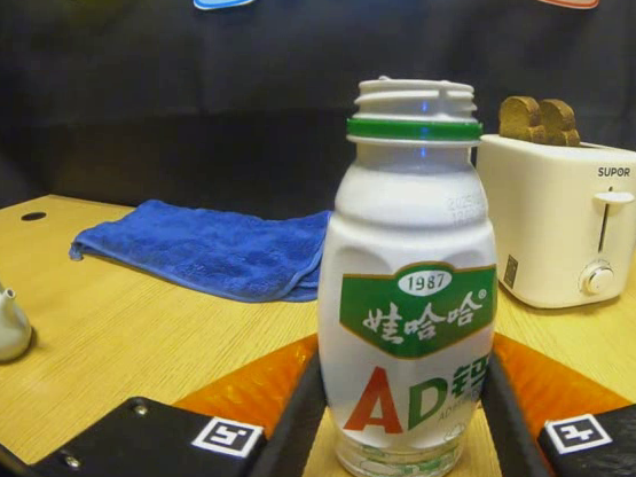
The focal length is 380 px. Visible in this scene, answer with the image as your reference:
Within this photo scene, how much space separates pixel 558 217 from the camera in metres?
0.241

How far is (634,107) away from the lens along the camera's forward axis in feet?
1.225

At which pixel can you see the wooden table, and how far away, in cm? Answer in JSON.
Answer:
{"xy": [146, 343], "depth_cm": 27.0}

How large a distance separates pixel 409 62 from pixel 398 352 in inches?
17.62

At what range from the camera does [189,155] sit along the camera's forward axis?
538 mm

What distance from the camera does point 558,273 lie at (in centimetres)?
25.7

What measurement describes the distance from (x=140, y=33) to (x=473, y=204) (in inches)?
24.69

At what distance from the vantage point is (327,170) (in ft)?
1.652

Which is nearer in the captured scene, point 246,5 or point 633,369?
point 633,369

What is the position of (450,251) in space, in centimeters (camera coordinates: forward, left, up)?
(8.6, -3.2, -0.4)

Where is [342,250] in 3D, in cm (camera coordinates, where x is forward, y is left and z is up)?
(9.8, -0.6, -0.4)

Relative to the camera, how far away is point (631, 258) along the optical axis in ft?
0.810

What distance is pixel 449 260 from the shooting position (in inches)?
3.41

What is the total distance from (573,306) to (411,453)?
26.1 cm

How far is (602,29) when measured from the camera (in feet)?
1.115

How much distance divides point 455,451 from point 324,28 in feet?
1.691

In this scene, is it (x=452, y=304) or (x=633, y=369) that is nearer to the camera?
(x=452, y=304)

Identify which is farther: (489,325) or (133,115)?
(133,115)

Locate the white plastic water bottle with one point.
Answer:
[410,286]
